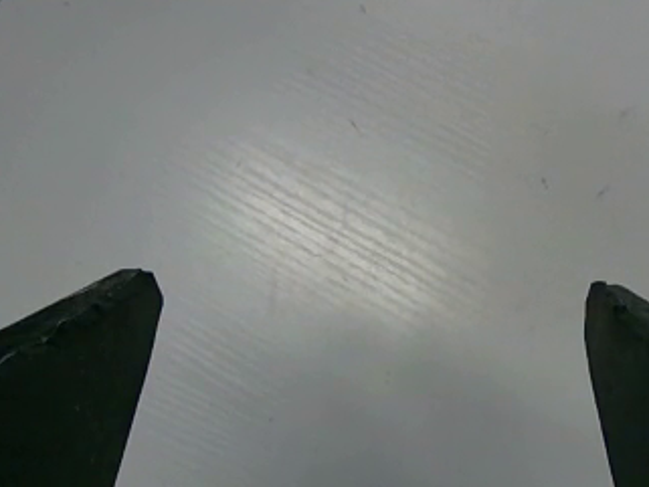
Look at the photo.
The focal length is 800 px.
From the viewpoint of this photo, point (x=496, y=223) is 355 mm away.
From where the picture was taken, point (x=112, y=201) is about 366 mm away.
The vector from point (x=496, y=223) to point (x=112, y=201) has a length of 173 mm.
Seen from the camera, point (x=271, y=41) lies at a depth of 369 mm.
In this image, the depth of point (x=249, y=249) is roughly 360 mm.
From where the picture was taken, point (x=298, y=5) is about 370 mm away.
The estimated depth of point (x=459, y=91) from the camera is 362 mm.
